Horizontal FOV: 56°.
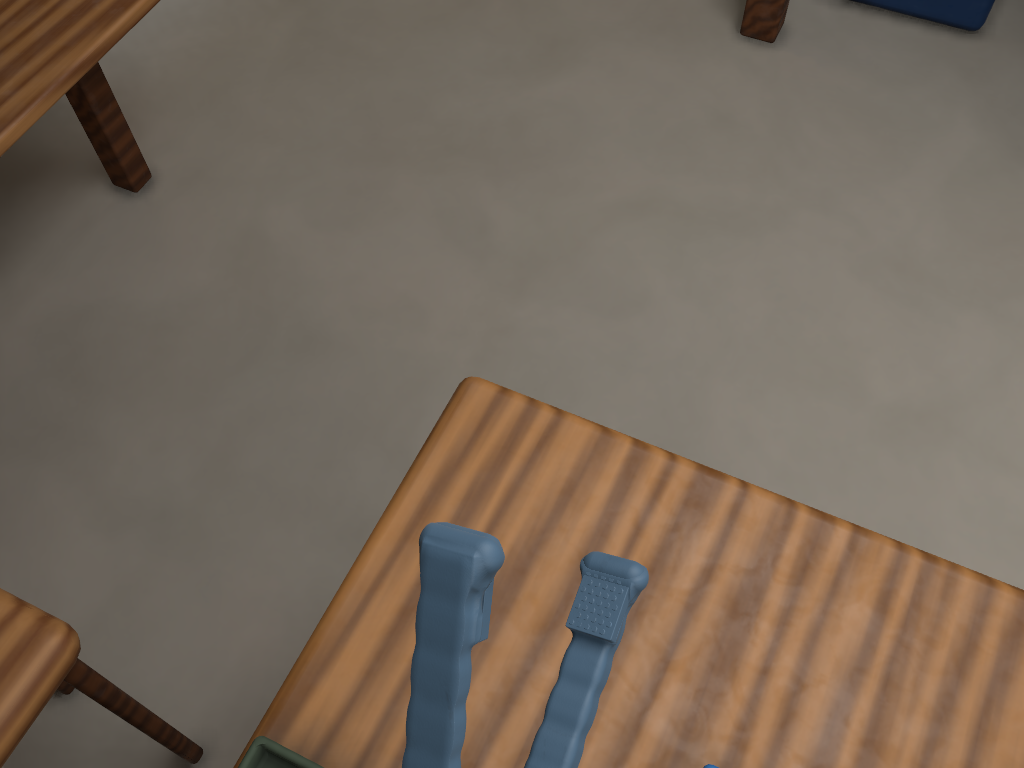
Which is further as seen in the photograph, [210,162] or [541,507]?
[210,162]

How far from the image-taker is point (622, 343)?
2.15 m

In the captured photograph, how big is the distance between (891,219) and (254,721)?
5.866ft

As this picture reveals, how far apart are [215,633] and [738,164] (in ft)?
5.35

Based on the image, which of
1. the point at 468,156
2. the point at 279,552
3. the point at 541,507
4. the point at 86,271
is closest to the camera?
the point at 541,507

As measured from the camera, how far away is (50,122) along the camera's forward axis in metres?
2.57

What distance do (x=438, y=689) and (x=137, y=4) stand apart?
1.89 meters

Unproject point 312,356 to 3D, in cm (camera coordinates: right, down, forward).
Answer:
(-44.2, -6.1, 215.0)

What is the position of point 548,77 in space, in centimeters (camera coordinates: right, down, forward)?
(9.8, -82.4, 261.2)

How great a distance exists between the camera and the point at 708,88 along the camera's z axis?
2.57 m

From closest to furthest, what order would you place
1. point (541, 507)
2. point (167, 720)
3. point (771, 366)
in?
1. point (541, 507)
2. point (167, 720)
3. point (771, 366)

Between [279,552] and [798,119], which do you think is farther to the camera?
[798,119]

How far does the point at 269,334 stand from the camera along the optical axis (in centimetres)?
218.4

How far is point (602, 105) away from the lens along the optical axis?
2.55 m

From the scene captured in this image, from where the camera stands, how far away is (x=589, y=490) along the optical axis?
1.03 m

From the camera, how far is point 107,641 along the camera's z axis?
1819 mm

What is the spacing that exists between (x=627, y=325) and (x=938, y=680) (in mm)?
1328

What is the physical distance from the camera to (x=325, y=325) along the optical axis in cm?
219.4

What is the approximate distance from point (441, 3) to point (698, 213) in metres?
1.04

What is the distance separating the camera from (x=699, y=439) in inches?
79.34

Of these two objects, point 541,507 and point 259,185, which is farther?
point 259,185

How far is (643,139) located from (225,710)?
1652 mm

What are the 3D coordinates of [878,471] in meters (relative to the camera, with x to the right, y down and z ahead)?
(0.742, 0.177, 1.966)
